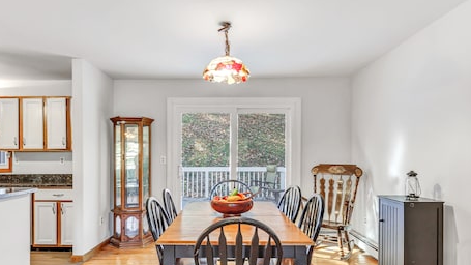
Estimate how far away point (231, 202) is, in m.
2.650
